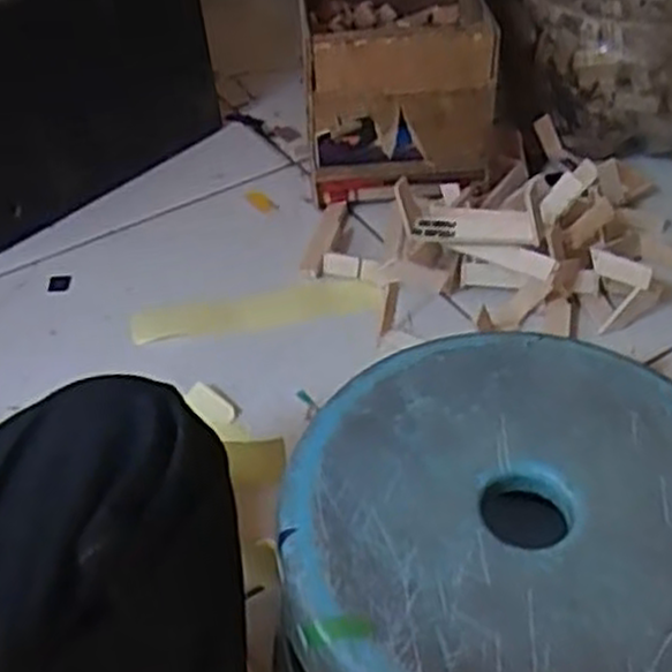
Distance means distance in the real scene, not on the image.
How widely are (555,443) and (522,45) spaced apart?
1.703 ft

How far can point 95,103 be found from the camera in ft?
2.760

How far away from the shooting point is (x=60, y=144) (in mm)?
840

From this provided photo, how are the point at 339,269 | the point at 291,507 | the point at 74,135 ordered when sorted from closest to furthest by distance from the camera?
1. the point at 291,507
2. the point at 339,269
3. the point at 74,135

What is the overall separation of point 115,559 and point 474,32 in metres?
0.514

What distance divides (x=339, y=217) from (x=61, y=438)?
1.437 ft

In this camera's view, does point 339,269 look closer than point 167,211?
Yes

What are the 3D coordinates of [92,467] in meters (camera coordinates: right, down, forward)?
(-0.110, 0.059, 0.416)

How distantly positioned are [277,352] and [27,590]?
1.104ft

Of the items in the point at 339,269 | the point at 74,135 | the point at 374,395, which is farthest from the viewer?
the point at 74,135

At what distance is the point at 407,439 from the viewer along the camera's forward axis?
0.443m

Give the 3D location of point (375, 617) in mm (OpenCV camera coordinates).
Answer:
(16, 116, 377)

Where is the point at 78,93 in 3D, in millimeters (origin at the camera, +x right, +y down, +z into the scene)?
(-231, -218, 827)

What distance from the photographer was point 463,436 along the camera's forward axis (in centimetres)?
44.7

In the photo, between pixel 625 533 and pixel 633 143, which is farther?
pixel 633 143

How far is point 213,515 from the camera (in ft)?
1.456

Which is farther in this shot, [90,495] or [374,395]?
[374,395]

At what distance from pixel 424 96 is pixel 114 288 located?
1.021 feet

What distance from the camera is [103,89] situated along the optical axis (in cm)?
84.2

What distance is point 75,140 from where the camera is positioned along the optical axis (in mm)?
847

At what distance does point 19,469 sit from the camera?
422 millimetres

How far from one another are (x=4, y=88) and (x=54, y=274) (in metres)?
0.163

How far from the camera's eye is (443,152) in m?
0.777
